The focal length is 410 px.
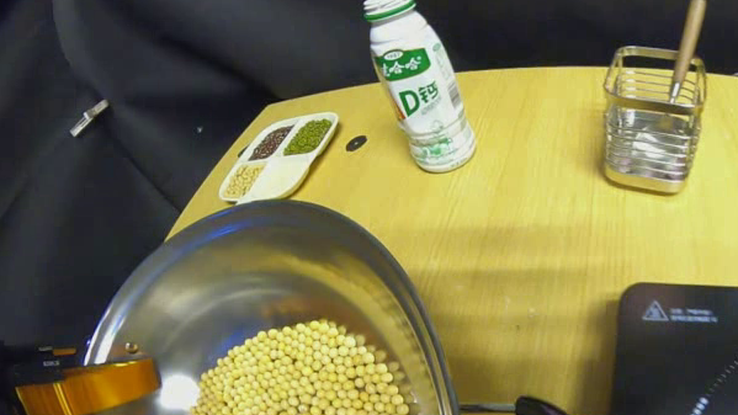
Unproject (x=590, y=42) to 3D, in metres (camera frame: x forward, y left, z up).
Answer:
(0.497, -0.310, 0.305)

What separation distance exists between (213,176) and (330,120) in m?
0.241

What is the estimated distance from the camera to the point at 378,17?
290 millimetres

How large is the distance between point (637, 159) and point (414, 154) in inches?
8.48

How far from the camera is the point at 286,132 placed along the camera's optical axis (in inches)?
22.97

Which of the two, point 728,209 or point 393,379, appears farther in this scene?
point 728,209

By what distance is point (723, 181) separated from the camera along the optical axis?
242 mm

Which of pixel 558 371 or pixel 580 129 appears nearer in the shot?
pixel 558 371

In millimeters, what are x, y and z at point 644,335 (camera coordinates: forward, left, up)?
(160, -141, -76)

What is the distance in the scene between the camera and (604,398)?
0.184 meters

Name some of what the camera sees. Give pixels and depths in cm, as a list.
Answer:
- pot (261, 381): 21.8 cm
- utensil rack (653, 126): 23.1 cm
- table (534, 221): 30.7 cm

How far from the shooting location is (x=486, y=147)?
1.319ft

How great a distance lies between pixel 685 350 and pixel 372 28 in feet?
1.113

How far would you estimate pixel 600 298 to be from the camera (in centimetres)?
23.3

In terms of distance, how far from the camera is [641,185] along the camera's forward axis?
27.2cm

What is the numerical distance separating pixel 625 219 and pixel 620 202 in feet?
0.071

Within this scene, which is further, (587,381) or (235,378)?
(235,378)

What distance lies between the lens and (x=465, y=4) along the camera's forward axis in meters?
0.533
